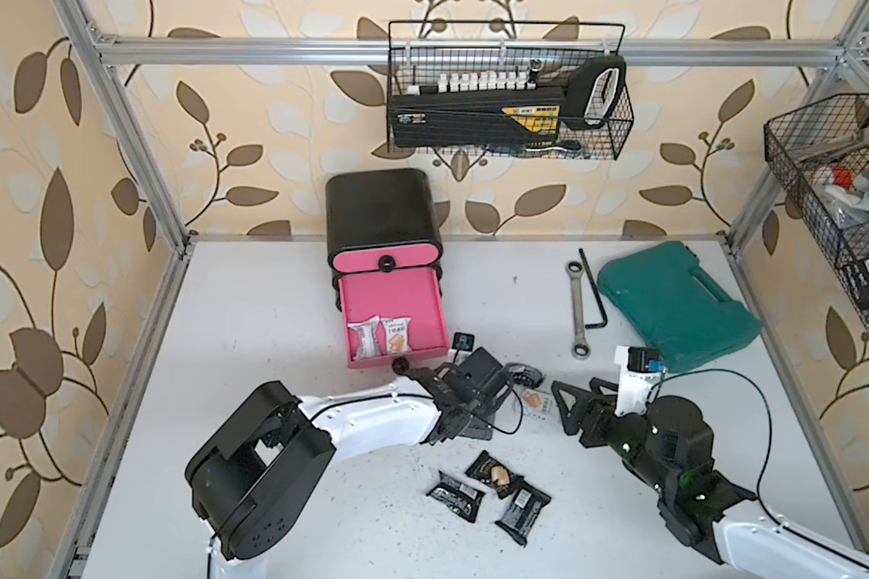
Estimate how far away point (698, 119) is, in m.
1.047
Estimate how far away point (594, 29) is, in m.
0.922
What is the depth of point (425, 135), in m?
0.869
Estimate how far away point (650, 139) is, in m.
1.074
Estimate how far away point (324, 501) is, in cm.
88.7
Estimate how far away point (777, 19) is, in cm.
90.9
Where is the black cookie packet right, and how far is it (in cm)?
(519, 516), 85.6 cm
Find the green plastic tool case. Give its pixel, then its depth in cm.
(681, 314), 106.4 cm
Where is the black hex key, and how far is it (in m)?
(581, 251), 1.206 m
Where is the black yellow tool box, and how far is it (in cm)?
(539, 104), 82.1 cm
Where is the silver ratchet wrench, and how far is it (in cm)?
(580, 351), 104.5 cm
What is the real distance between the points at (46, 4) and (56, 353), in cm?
51.8
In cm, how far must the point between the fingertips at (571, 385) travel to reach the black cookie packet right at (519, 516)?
20.7
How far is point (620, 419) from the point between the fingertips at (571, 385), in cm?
11.0
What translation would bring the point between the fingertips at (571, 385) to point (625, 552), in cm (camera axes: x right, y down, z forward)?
7.5, 23.9, -1.0
